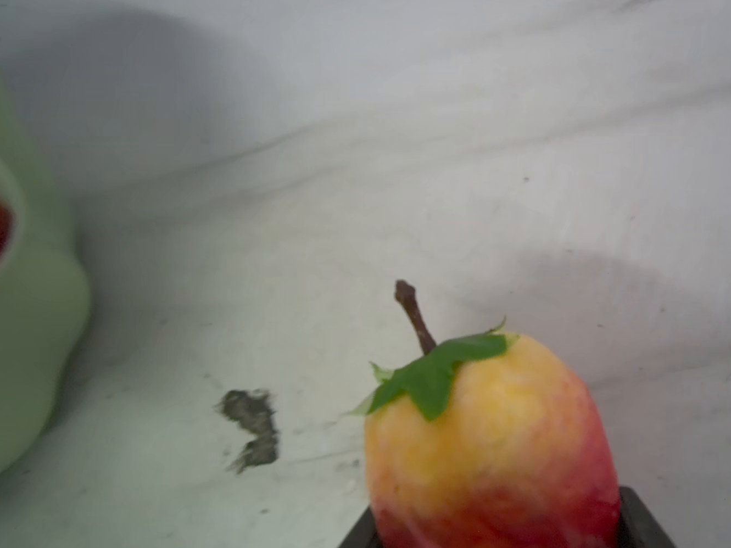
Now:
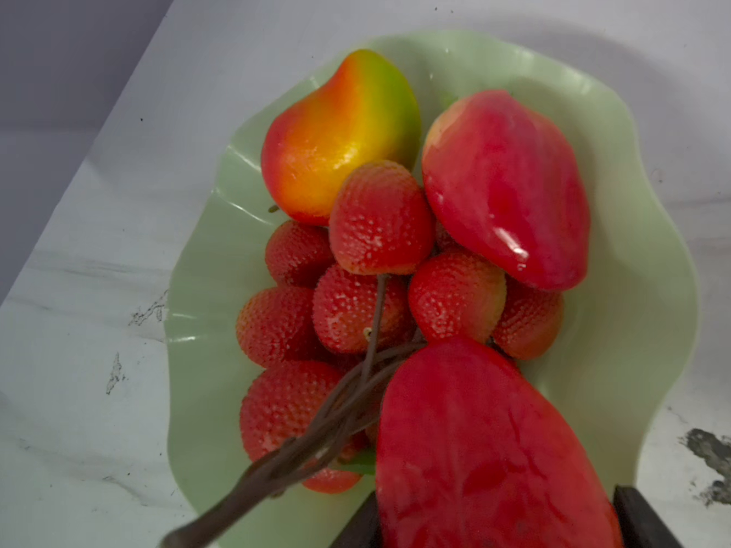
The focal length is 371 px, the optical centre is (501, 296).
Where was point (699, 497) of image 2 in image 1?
[233, 467]
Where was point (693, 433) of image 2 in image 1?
[228, 396]
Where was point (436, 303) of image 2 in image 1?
out of view
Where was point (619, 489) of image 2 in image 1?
on the gripper
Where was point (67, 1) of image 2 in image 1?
out of view
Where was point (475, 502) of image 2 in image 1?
moved
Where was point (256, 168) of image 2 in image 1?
out of view
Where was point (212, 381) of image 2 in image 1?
out of view
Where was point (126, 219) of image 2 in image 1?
out of view
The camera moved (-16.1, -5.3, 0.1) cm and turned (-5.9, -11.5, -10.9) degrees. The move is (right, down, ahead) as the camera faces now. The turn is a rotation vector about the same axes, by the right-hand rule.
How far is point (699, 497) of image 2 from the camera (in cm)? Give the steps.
Same point in image 1: (233, 467)
Lens distortion: small, but non-square pixels can throw off triangulation
Depth ≈ 15.7 cm
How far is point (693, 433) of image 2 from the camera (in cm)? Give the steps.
Same point in image 1: (228, 396)
Lens distortion: small, but non-square pixels can throw off triangulation
Depth ≈ 16.1 cm
